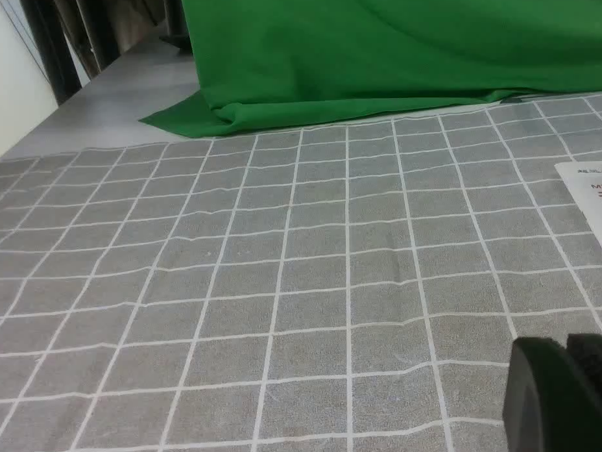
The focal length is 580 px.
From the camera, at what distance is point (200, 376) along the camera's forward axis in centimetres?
33.1

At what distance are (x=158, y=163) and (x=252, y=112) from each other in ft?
0.338

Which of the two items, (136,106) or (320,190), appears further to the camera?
(136,106)

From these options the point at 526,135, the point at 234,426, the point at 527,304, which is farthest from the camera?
the point at 526,135

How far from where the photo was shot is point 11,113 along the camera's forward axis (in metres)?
1.284

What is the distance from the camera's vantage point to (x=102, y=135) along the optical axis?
65.6 cm

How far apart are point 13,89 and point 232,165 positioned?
0.955 m

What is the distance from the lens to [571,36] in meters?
0.562

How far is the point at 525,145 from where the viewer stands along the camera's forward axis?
1.580 feet

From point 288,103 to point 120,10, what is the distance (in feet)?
1.794

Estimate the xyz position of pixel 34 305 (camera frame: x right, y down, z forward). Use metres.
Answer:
(-0.181, 0.054, 0.414)

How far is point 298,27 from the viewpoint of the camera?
566 mm

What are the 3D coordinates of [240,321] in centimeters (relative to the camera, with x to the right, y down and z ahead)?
(-3.7, 5.9, 36.3)

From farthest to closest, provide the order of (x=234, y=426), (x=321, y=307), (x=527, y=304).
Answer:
(x=321, y=307) → (x=527, y=304) → (x=234, y=426)

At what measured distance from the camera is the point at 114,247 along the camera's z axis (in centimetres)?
46.0

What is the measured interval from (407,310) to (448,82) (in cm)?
32.4

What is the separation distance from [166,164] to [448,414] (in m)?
0.382

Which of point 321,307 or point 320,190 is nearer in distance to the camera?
point 321,307

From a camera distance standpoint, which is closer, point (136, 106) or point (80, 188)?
point (80, 188)

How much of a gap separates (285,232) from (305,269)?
0.050 meters

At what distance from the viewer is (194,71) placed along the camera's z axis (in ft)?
2.596

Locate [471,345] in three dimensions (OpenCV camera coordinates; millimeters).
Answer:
(92, 65, 312)

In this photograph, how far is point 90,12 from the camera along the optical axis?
0.956 m
